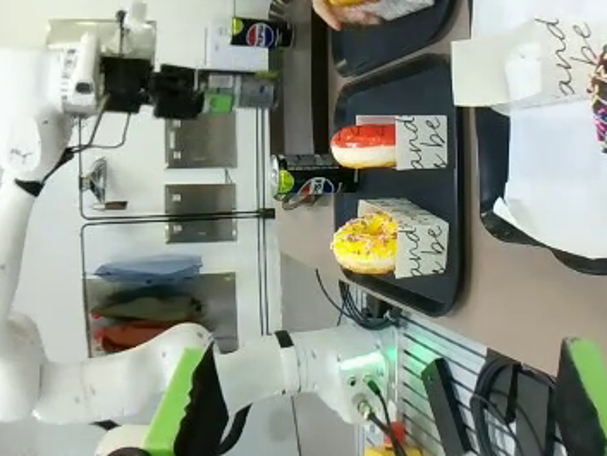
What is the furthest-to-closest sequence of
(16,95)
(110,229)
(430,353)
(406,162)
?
(110,229) > (430,353) > (16,95) > (406,162)

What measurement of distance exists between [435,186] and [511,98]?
0.207 meters

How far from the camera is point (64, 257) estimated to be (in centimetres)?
307.0

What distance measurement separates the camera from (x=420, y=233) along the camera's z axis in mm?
590

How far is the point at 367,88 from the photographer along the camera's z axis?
760 mm

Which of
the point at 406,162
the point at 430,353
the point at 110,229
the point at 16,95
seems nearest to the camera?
the point at 406,162

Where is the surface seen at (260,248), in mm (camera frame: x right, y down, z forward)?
(-230, 111, 3314)

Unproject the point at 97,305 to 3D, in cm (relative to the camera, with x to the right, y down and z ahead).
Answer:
(-108.5, 41.3, 314.3)

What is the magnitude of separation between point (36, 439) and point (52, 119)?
2.890 metres

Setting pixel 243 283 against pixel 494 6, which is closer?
pixel 494 6

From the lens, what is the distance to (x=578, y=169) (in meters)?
0.395

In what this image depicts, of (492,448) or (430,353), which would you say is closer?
(492,448)

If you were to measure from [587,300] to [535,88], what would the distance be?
158mm

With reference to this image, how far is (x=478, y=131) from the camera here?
504mm

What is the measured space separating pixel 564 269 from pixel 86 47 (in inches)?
24.04

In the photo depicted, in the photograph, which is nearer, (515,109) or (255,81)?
(515,109)

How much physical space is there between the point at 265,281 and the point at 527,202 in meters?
2.945

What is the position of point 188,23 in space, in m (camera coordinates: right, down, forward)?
(-0.632, -1.079, 3.171)

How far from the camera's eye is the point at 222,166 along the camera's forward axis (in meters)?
3.239

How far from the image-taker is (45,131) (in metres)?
0.773

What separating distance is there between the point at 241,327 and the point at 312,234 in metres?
2.417

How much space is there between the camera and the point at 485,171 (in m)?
0.497

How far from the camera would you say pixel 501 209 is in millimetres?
464
